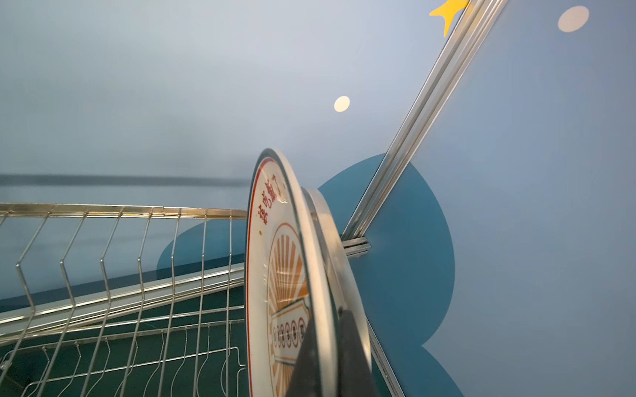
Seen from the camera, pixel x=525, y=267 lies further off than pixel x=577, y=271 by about 4.6 centimetres.
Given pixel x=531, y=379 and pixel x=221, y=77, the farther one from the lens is pixel x=531, y=379.
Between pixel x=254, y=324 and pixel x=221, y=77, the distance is 24.0 centimetres.
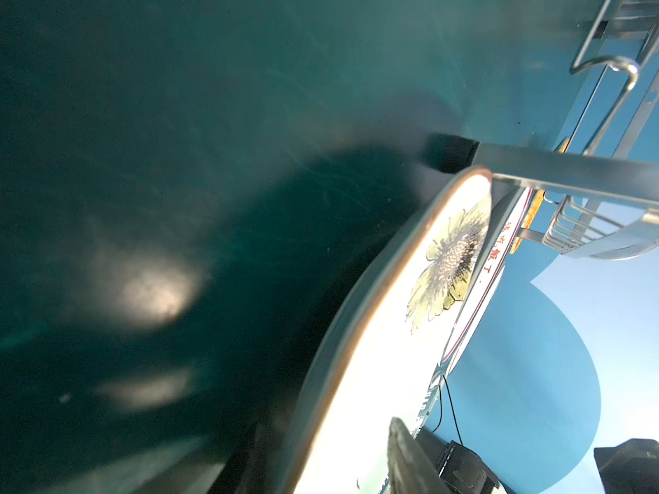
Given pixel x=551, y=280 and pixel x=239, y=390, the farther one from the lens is pixel x=551, y=280.
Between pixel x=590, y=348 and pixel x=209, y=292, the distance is 82.0 centimetres.
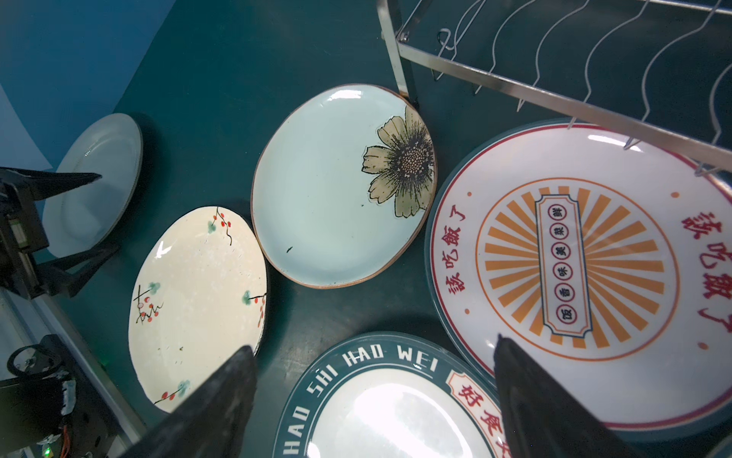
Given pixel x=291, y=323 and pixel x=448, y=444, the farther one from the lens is pixel x=291, y=323.
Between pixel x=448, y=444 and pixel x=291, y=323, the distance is 16.2 centimetres.
